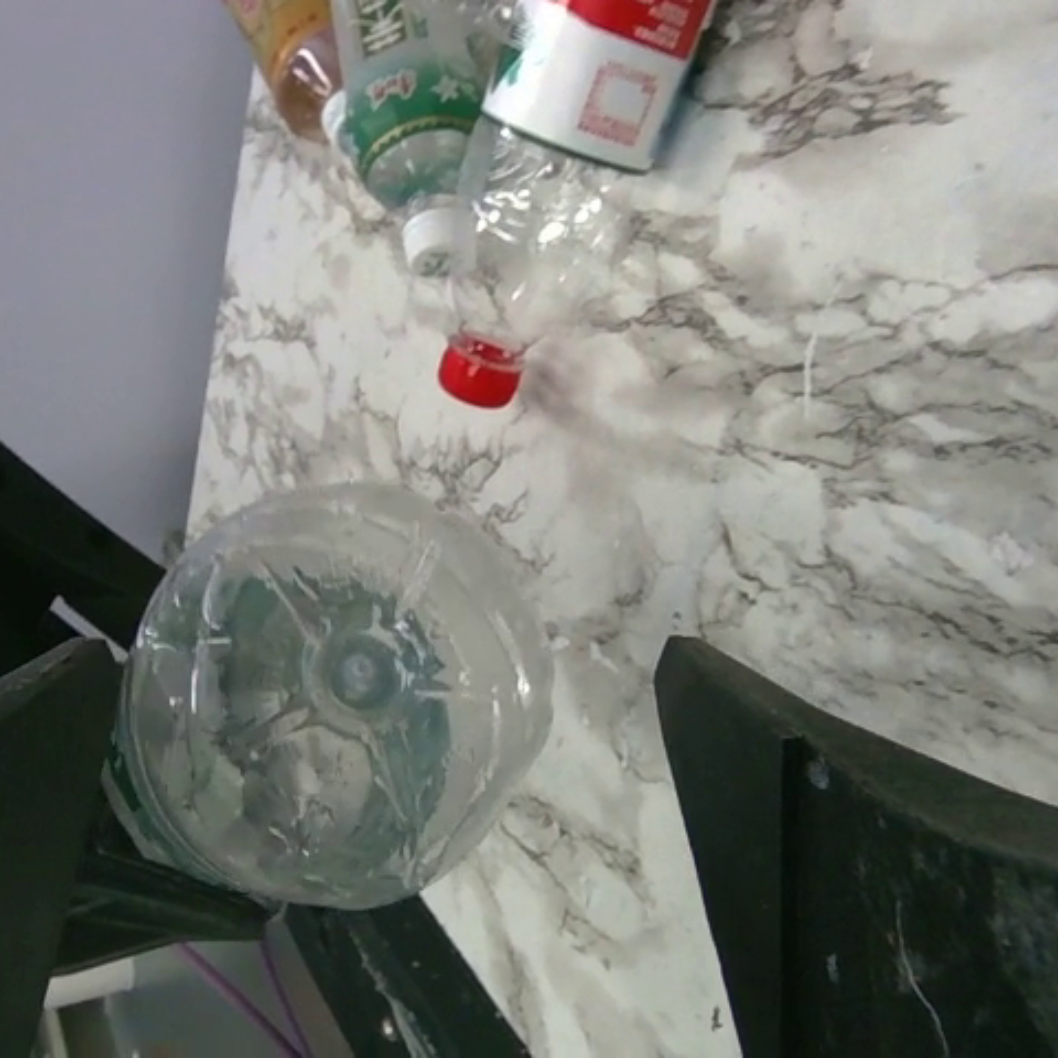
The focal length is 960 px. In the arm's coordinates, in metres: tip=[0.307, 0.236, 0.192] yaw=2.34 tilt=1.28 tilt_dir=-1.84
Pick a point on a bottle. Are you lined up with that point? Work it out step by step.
Bottle: pixel (336, 715)
Where the gripper would land if lowered straight down: (379, 653)
Offset right in the image ≈ -0.002 m
Offset up in the image ≈ -0.009 m
Image right, in the arm's axes = (cos(yaw), sin(yaw)) = (cos(2.34), sin(2.34)) = (-0.696, 0.718)
Image up, in the arm's axes = (-sin(yaw), cos(yaw)) = (-0.718, -0.696)
Move = offset right * image right + offset up * image up = -0.002 * (-0.696, 0.718) + (-0.009) * (-0.718, -0.696) = (0.008, 0.005) m
New position = tip + move = (0.307, 0.236) + (0.008, 0.005) = (0.315, 0.241) m
Distance to move = sqrt(0.008^2 + 0.005^2) = 0.009 m
Lined up (within 0.02 m)? 0.009 < 0.02, so yes
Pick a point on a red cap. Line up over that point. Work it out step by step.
Red cap: pixel (477, 373)
Where the gripper would land if lowered straight down: (379, 653)
Offset right in the image ≈ -0.166 m (measured in the arm's xy plane; from this camera angle, the point appears right of the landing spot)
Offset up in the image ≈ 0.102 m
Image right, in the arm's axes = (cos(yaw), sin(yaw)) = (cos(2.34), sin(2.34)) = (-0.696, 0.718)
Image up, in the arm's axes = (-sin(yaw), cos(yaw)) = (-0.718, -0.696)
Move = offset right * image right + offset up * image up = -0.166 * (-0.696, 0.718) + 0.102 * (-0.718, -0.696) = (0.042, -0.190) m
New position = tip + move = (0.307, 0.236) + (0.042, -0.190) = (0.349, 0.046) m
Distance to move = sqrt(0.042^2 + (-0.190)^2) = 0.195 m
Lined up already (within 0.02 m)? 0.195 >= 0.02, so no
